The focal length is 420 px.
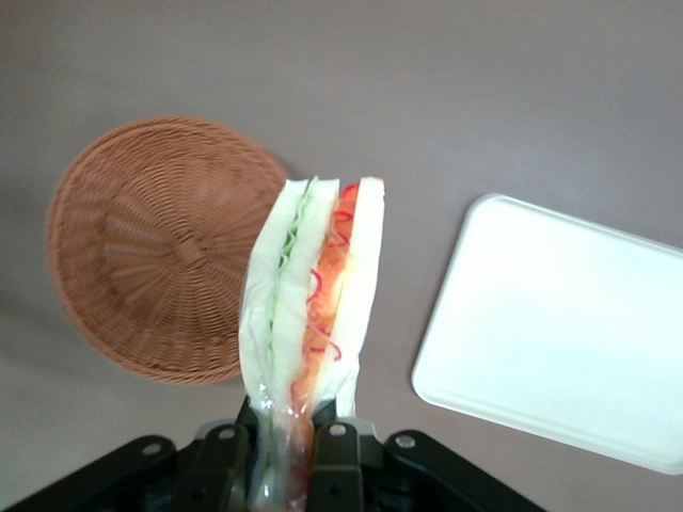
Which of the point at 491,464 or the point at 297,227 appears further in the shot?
the point at 491,464

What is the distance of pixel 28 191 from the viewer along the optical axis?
1.636ft

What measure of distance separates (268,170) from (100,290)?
256mm

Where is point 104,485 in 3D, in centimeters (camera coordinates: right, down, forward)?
(-5.3, 4.9, 9.0)

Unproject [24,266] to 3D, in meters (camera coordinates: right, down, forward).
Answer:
(-0.400, 0.006, 0.513)

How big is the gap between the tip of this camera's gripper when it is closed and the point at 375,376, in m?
0.373

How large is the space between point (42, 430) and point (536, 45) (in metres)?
0.777

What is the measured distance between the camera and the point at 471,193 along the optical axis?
0.485 metres

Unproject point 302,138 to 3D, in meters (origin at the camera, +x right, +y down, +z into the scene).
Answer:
(-0.049, -0.143, 0.480)

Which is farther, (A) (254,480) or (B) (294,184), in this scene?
(B) (294,184)

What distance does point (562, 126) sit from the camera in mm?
471

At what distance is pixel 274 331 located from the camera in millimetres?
136

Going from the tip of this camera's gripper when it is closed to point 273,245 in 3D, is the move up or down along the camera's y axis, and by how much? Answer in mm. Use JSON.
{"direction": "up", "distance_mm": 58}

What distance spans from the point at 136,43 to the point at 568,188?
52.6 cm

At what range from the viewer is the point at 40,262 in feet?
1.680

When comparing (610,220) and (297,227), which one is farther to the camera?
(610,220)

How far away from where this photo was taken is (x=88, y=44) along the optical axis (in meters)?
0.472

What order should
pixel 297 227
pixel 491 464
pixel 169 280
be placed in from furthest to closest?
1. pixel 491 464
2. pixel 169 280
3. pixel 297 227

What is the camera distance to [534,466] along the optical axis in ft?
1.745

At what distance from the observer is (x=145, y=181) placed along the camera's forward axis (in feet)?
1.574

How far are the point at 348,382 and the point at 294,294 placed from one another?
3.4cm

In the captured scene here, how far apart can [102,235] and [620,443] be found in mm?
692

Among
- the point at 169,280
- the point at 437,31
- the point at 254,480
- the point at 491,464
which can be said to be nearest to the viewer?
the point at 254,480

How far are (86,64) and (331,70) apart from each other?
28.3 cm

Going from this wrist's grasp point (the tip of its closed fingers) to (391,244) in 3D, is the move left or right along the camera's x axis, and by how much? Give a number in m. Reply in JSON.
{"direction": "right", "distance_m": 0.068}

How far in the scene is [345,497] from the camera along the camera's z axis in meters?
0.081

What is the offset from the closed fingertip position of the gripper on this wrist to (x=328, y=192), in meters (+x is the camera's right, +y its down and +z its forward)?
(0.006, -0.080, 0.002)
